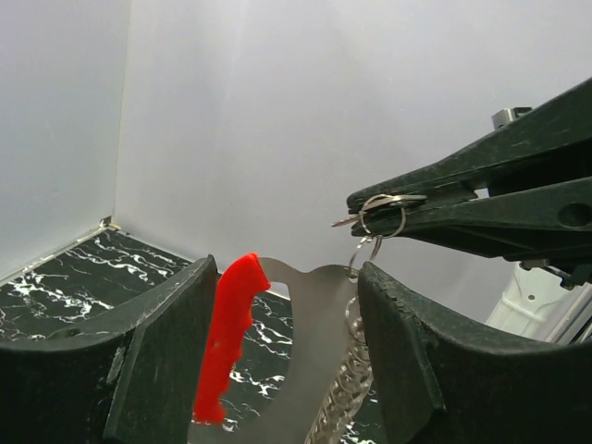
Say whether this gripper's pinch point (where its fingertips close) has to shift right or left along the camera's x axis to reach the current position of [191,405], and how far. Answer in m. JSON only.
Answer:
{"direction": "left", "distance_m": 0.030}

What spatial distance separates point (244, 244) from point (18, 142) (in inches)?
18.23

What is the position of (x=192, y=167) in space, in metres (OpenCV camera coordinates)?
(-0.214, -0.125, 0.804)

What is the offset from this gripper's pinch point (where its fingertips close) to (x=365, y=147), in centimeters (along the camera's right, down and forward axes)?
(14.6, -16.4, 53.5)

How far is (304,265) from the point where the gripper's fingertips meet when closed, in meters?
0.67

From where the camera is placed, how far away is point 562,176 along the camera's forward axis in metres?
0.14

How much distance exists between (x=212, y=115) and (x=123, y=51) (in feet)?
0.74

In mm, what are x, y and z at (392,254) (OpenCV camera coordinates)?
(217, 64, 762)

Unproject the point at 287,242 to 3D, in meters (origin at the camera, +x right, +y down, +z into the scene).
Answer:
(-0.004, 0.041, 0.805)

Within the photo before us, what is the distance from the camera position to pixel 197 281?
12.2cm

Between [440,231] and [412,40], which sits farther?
[412,40]

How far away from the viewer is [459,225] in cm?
14.0

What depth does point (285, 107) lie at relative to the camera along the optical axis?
2.292 feet

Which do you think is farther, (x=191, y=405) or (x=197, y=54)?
(x=197, y=54)

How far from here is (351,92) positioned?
2.152 feet

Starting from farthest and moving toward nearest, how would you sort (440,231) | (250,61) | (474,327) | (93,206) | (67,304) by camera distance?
(93,206) > (250,61) > (67,304) > (440,231) > (474,327)

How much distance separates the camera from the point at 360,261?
779mm

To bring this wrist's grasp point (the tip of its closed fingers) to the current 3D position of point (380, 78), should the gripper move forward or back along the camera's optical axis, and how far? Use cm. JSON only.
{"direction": "forward", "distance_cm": 48.5}

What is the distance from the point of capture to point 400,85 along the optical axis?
24.80 inches

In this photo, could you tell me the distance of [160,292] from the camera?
0.10 m

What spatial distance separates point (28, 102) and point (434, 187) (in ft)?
2.28

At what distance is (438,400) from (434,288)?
0.76 m

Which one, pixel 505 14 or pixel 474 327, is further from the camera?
pixel 505 14

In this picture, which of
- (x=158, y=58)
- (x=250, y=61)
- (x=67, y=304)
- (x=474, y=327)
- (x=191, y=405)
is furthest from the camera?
(x=158, y=58)

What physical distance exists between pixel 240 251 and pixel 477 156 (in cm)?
74.1

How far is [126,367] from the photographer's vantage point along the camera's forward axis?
7.0 centimetres

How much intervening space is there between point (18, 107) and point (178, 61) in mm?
295
